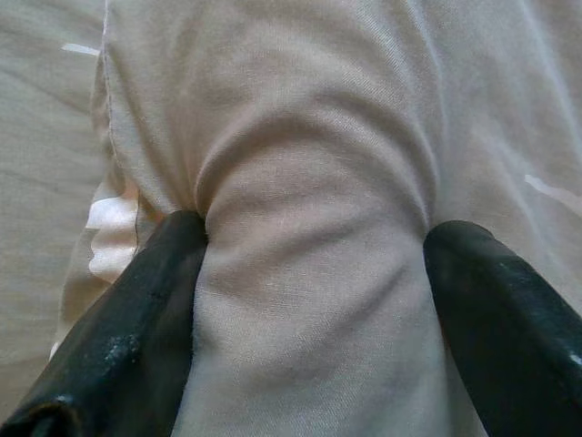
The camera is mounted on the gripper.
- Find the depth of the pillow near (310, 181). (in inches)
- 2.9in
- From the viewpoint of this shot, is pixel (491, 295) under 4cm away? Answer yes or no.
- No
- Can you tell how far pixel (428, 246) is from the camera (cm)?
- 8.8cm
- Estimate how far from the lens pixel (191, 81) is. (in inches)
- 3.5in
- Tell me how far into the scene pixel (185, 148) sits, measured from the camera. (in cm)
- 9.4cm
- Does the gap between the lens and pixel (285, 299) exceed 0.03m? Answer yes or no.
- Yes
